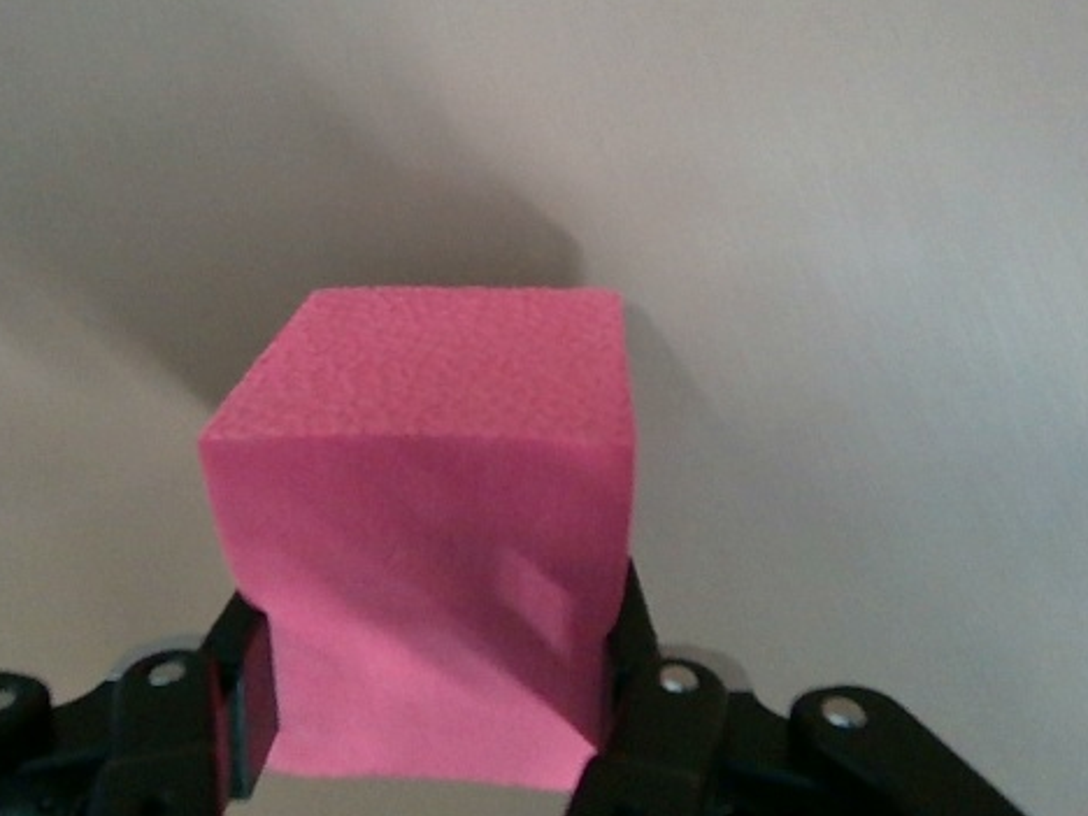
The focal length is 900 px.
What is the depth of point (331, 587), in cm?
12.7
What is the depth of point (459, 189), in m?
0.19
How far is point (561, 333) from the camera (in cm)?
15.0
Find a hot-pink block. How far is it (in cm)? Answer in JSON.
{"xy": [419, 461], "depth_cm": 11.9}
